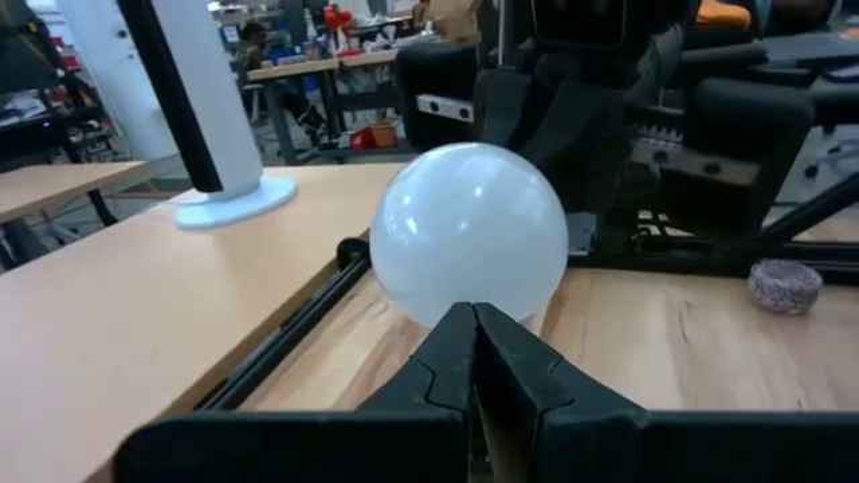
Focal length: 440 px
1. lateral/vertical alignment correction for the lightbulb
Round it.
0.00m left and 0.02m up in the gripper's frame.
2. Checking: how far is the lightbulb from my camera right now? Round it.
About 0.11m.
